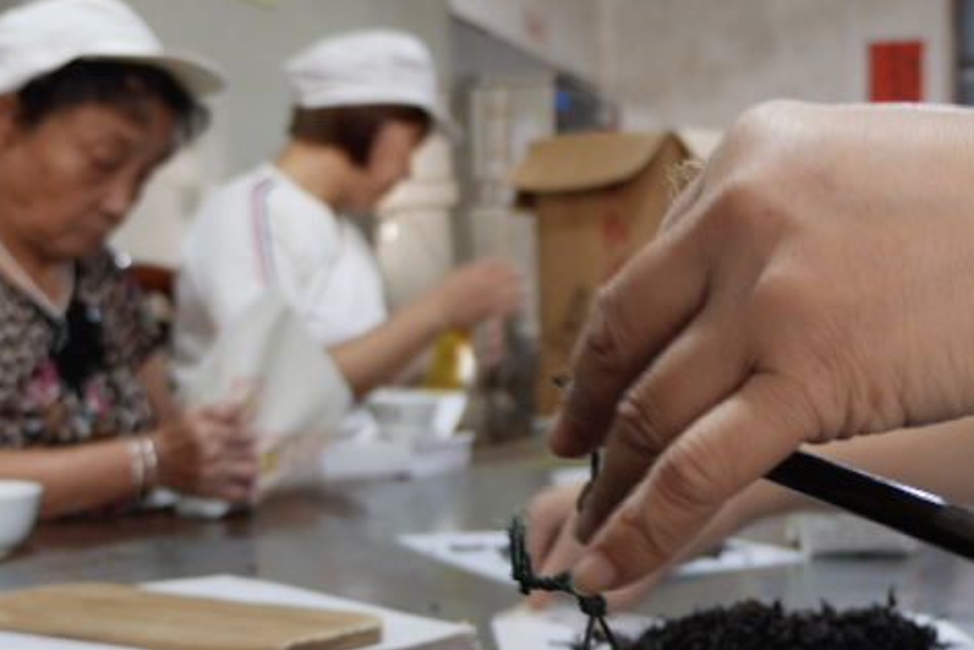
Operator: Is the white bucket hat at (60, 48) less than 1.7 m out from the lens?
Robot: yep
Operator: Please report the distance between the lens and the brown cardboard box at (589, 224). Answer in a sentence.
Robot: The brown cardboard box at (589, 224) is at a depth of 2.31 m.
Operator: Work out how far the spot at pixel (310, 253) is from the camera's viewpoint. Answer in a sentence.
Robot: The spot at pixel (310, 253) is at a depth of 1.76 m.
Operator: Need to know if the spot at pixel (960, 169) is further from the camera than the spot at pixel (587, 242).
Robot: nope
Operator: Checking: how far is the spot at pixel (944, 253) from my camera right now? Answer in a sentence.
Robot: The spot at pixel (944, 253) is at a depth of 0.36 m.
Operator: The spot at pixel (960, 169) to the white bucket hat at (60, 48), how far? Answer in a sentence.
Robot: A string stretched from the spot at pixel (960, 169) to the white bucket hat at (60, 48) would measure 1.09 m.
Operator: how far between the spot at pixel (310, 253) and the brown cardboard box at (589, 224)
Answer in a sentence.
Robot: The straight-line distance between the spot at pixel (310, 253) and the brown cardboard box at (589, 224) is 0.65 m.
